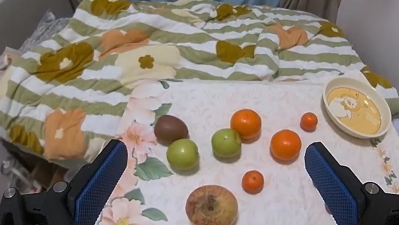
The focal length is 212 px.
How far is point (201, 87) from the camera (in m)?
0.503
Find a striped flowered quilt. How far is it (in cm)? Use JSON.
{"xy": [150, 64], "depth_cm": 83.3}
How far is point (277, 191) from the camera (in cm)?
31.2
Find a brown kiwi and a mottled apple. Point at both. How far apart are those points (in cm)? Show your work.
Brown kiwi: pixel (171, 130), depth ≈ 36.6 cm
Mottled apple: pixel (212, 208), depth ≈ 24.2 cm
Gap across the image ≈ 11.0 cm
Depth gap = 36.6 − 24.2 = 12.4 cm
Distance = √(gap across the image² + depth gap²) = √(11.0² + 12.4²) = 16.6 cm
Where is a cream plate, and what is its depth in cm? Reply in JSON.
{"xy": [380, 132], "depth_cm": 35.1}
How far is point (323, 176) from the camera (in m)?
0.087
